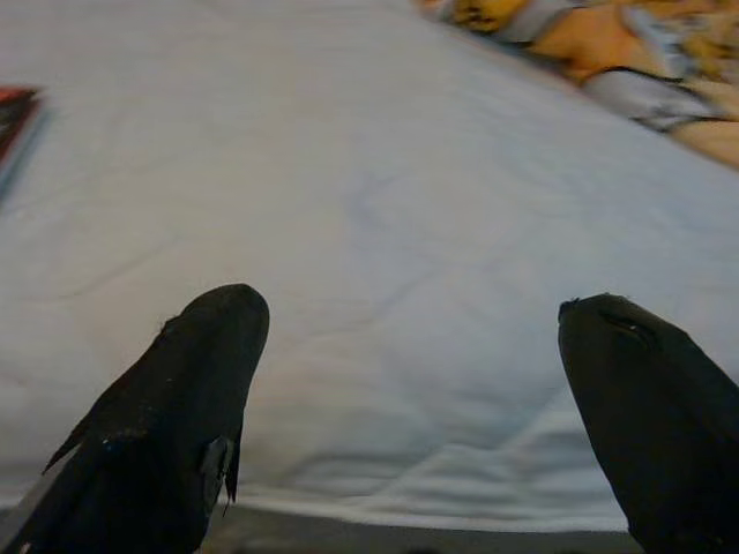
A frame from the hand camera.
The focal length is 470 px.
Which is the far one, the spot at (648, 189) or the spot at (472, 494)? the spot at (648, 189)
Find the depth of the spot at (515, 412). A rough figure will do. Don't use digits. three hundred ten millimetres
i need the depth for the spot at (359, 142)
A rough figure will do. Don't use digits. four hundred thirty-eight millimetres
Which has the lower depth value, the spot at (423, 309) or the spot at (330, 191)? the spot at (423, 309)
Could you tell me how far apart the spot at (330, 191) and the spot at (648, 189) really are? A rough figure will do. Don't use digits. two hundred eighty-one millimetres
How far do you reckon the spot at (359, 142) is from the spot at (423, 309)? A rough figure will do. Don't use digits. one hundred ninety-three millimetres
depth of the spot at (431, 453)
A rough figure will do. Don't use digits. three hundred six millimetres
